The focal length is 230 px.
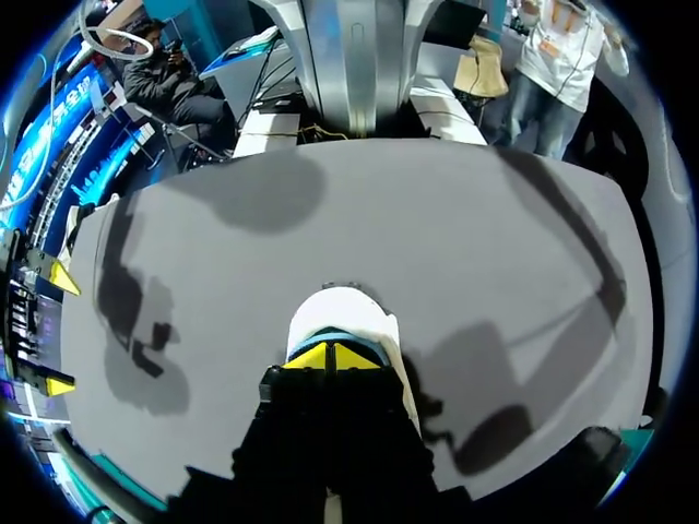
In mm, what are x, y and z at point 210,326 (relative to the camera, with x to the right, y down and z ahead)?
(-153, 76, 230)

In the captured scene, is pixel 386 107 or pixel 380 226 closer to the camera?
pixel 380 226

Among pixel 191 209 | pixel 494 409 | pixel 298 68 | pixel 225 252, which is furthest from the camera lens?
pixel 298 68

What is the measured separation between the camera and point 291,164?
30.1 cm

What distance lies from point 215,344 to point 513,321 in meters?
0.340

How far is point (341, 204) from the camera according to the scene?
0.270 meters

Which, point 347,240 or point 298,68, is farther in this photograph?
point 298,68

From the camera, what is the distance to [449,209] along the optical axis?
0.257 metres

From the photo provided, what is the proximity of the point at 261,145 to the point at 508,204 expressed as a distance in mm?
662

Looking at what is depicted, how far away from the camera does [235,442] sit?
179 mm

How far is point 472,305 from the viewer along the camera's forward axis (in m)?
0.215

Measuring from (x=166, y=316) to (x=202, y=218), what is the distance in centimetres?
14.6

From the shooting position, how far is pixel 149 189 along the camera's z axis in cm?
32.8

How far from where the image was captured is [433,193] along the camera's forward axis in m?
0.266

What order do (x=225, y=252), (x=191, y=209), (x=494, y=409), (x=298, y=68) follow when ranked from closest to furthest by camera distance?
(x=494, y=409), (x=225, y=252), (x=191, y=209), (x=298, y=68)

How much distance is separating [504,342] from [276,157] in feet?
1.256

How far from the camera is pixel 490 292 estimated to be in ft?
0.714

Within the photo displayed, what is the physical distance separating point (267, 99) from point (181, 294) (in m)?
0.800

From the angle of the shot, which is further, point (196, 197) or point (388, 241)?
point (196, 197)

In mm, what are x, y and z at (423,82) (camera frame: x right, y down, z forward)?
(341, -751, 711)

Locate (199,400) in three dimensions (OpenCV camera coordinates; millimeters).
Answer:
(-169, 165, 198)

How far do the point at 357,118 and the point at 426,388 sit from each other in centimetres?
62.8

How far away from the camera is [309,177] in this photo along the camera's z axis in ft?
0.948
